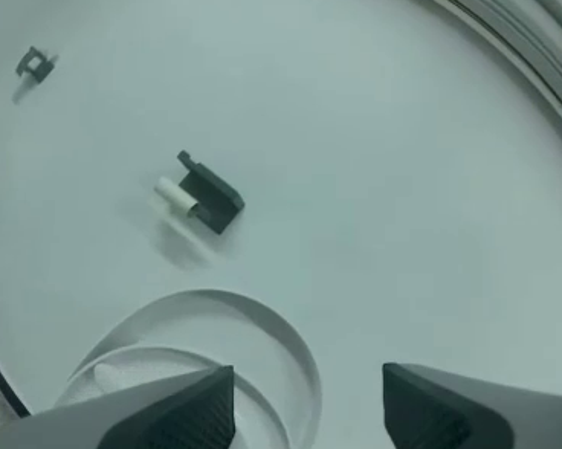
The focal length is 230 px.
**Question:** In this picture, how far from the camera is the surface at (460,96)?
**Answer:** ~733mm

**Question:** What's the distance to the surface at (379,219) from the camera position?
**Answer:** ~598mm

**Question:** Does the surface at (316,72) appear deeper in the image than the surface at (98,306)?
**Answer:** Yes

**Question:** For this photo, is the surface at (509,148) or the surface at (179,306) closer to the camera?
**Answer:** The surface at (179,306)

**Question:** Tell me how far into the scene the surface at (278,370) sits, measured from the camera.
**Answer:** ~333mm

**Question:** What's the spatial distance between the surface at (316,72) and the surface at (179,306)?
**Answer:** ~787mm

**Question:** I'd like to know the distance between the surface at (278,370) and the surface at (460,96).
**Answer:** ~1138mm

